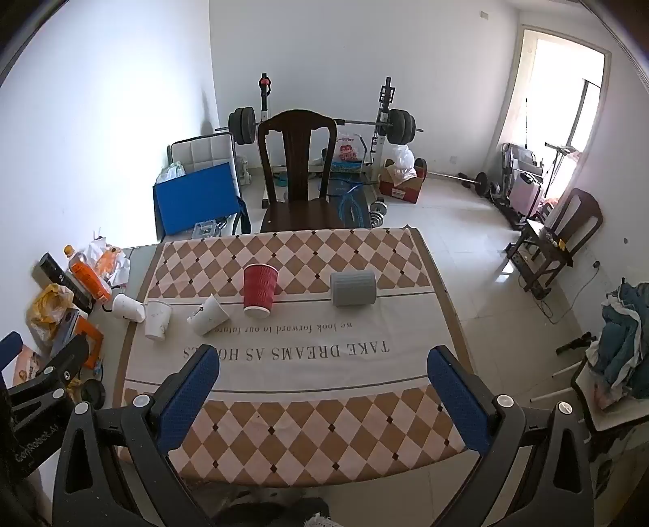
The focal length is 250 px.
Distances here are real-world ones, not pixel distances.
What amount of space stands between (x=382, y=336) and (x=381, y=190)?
194.7 centimetres

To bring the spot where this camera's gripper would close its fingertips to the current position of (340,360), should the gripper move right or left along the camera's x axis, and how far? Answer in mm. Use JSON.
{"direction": "right", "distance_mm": 38}

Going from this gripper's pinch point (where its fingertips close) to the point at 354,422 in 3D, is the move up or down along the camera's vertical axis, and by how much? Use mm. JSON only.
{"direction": "down", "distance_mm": 264}

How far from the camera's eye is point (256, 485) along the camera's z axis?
0.351m

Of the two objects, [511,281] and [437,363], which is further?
[511,281]

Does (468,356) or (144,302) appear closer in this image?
(468,356)

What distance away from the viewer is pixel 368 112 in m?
1.988

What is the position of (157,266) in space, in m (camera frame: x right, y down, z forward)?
(-0.535, -0.030, 0.682)

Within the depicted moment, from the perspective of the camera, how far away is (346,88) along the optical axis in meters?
1.788

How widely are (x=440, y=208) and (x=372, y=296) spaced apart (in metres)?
2.020

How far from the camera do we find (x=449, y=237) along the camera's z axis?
1.900 m

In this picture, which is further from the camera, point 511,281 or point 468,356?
point 511,281

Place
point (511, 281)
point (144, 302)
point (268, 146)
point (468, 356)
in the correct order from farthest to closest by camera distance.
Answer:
point (268, 146), point (511, 281), point (144, 302), point (468, 356)

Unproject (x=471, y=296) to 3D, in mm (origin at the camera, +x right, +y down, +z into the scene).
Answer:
(1035, 143, 1526)

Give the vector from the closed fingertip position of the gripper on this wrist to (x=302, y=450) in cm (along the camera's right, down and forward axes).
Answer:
(-4.1, 30.9, 27.8)

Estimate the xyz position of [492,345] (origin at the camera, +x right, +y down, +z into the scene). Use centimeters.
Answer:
(107.5, 44.4, 127.9)

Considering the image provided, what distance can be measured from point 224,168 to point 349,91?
1.489m

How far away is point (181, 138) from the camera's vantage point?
128.8 centimetres

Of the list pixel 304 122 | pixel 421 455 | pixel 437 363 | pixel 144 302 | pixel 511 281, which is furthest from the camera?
pixel 511 281

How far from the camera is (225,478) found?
35.0 centimetres

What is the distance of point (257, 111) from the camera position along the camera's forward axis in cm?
190.7

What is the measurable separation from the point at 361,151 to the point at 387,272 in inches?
69.76

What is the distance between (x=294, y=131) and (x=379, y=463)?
140.2cm

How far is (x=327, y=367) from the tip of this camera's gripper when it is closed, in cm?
42.7

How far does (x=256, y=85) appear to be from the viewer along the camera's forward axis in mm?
1704

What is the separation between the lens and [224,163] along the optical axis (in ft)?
3.869

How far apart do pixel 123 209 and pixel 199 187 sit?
44.7 centimetres
